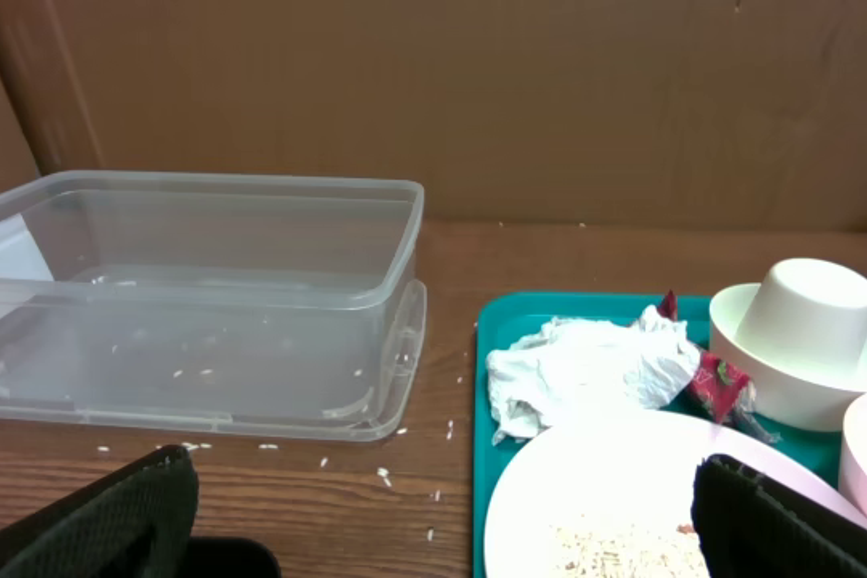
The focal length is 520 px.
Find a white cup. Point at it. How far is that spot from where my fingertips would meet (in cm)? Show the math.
Where the fingertips would meet: at (442, 475), depth ≈ 9.5 cm
White cup: at (805, 326), depth ≈ 30.8 cm
Ahead = object depth − fingertip depth = 30.8 − 9.5 = 21.3 cm
Right of the fingertips ≈ 21.4 cm
Down from the fingertips ≈ -1.2 cm
Distance = √(ahead² + right² + down²) = √(21.3² + 21.4² + (-1.2)²) = 30.2 cm
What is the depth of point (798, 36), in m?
0.50
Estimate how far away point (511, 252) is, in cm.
54.5
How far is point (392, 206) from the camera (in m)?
0.42
